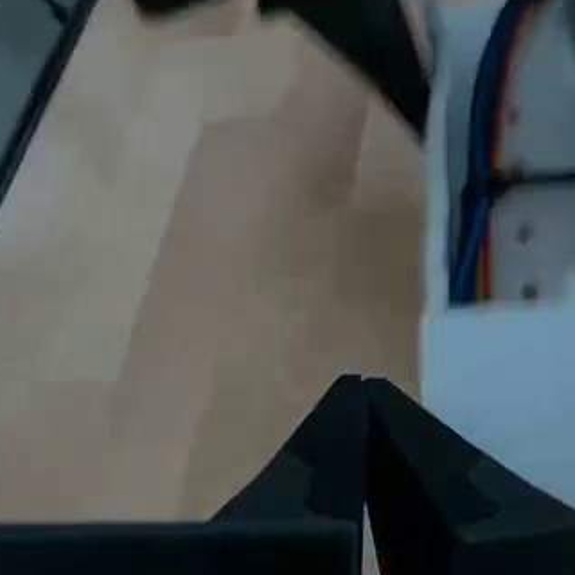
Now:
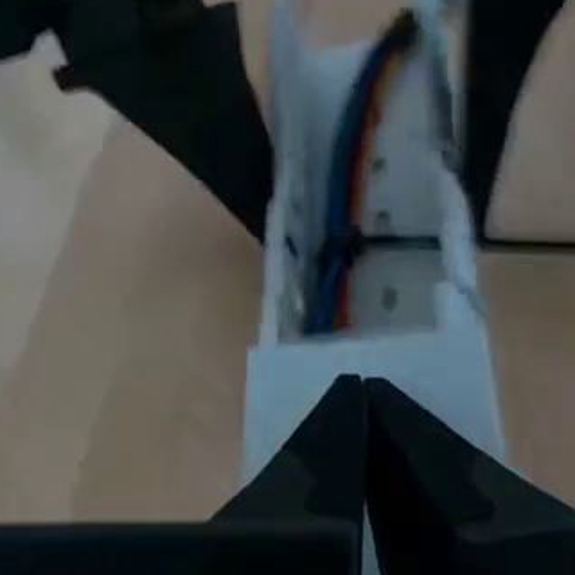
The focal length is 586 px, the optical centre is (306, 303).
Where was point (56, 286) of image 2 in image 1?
[149, 307]
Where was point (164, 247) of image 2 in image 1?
[250, 269]
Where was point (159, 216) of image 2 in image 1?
[243, 240]
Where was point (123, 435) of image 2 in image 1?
[223, 445]
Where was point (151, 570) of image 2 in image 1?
on the gripper
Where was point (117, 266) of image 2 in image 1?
[207, 288]
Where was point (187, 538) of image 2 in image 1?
on the gripper
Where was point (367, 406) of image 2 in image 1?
on the gripper
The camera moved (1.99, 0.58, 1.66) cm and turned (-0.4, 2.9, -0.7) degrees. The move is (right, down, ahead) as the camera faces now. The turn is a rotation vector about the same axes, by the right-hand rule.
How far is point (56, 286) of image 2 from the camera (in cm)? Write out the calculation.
Same point in image 1: (149, 307)
Lens distortion: small
With the camera's turn undone = (149, 307) rotated by (0.4, -2.9, 0.7) degrees = (117, 301)
Parallax in x = 117 - 56 = 61 px
Pixels from centre = 117 - 306 = -189 px
Depth = (focal length * move right - pixels from centre * move ahead) / parallax = (586 * 1.99 - (-189) * 1.66) / 61 = (1166.14 - (-313.74)) / 61 = 1479.88 / 61 = 24.3 cm
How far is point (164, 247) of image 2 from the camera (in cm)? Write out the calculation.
Same point in image 1: (250, 269)
Lens distortion: small
With the camera's turn undone = (250, 269) rotated by (0.4, -2.9, 0.7) degrees = (220, 264)
Parallax in x = 220 - 164 = 56 px
Pixels from centre = 220 - 306 = -86 px
Depth = (focal length * move right - pixels from centre * move ahead) / parallax = (586 * 1.99 - (-86) * 1.66) / 56 = (1166.14 - (-142.76)) / 56 = 1308.9 / 56 = 23.4 cm
